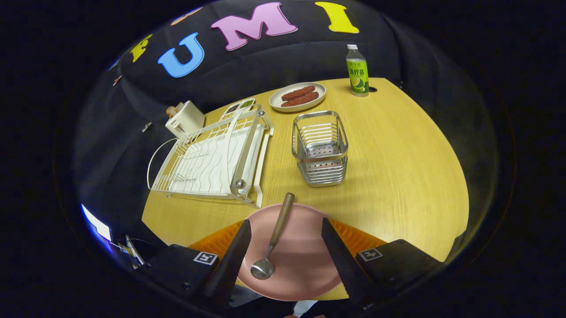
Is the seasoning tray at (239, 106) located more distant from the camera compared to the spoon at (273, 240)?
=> yep
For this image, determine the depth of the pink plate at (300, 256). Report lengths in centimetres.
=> 17.7 centimetres
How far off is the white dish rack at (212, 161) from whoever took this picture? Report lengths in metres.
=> 0.390 metres
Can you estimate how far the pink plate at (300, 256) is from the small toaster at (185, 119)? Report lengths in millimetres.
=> 651 millimetres
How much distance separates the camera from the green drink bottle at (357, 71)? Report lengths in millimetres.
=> 283 millimetres
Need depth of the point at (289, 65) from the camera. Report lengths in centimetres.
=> 50.5 centimetres
